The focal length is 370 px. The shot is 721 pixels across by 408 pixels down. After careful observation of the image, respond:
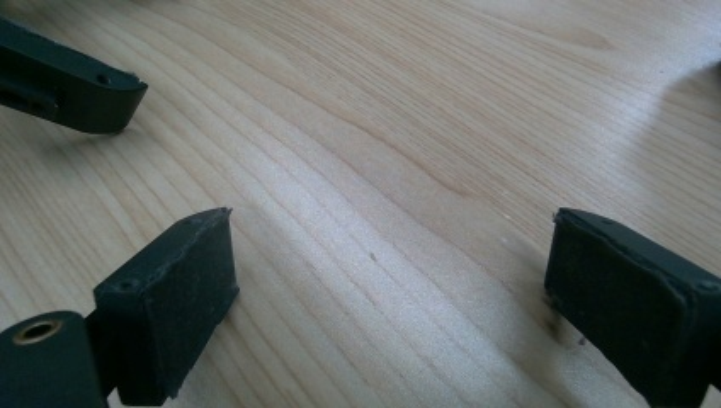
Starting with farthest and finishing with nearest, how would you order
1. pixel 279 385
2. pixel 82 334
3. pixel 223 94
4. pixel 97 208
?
pixel 223 94 → pixel 97 208 → pixel 279 385 → pixel 82 334

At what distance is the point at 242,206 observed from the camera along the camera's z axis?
11.1 centimetres

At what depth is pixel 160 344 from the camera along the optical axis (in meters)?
0.060

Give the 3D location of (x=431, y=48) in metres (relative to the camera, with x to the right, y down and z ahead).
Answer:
(0.028, -0.061, 0.144)

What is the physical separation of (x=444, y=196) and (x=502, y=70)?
6.1 centimetres

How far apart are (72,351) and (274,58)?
119 mm

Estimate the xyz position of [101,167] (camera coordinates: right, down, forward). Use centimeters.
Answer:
(-8.3, -1.2, 11.8)

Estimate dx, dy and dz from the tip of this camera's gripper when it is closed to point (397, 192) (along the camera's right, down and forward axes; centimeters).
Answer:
(0.3, -1.0, 0.1)

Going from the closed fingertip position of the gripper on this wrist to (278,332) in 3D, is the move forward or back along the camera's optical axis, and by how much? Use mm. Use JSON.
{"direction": "back", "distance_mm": 18}

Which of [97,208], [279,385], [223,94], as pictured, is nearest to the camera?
[279,385]

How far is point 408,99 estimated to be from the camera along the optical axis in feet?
0.430

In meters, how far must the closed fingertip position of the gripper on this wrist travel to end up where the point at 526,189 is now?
0.044

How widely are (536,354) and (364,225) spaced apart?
2.18 inches

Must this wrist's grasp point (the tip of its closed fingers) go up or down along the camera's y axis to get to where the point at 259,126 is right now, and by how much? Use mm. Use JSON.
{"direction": "up", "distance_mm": 33}

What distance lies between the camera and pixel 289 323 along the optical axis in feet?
0.311

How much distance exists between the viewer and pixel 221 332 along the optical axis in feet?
0.308

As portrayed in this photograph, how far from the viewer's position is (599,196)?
11.2 centimetres

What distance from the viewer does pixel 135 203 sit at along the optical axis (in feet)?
0.366

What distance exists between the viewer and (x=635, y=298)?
64 millimetres

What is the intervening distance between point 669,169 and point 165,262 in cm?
14.4

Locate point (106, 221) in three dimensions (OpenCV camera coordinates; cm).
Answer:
(-7.5, 0.5, 10.9)

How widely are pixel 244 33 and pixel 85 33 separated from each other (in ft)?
0.210

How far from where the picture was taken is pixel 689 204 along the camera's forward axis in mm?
111

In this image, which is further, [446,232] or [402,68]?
[402,68]

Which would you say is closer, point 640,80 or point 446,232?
point 446,232

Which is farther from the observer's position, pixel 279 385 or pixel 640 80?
pixel 640 80

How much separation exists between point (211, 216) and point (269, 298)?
29mm
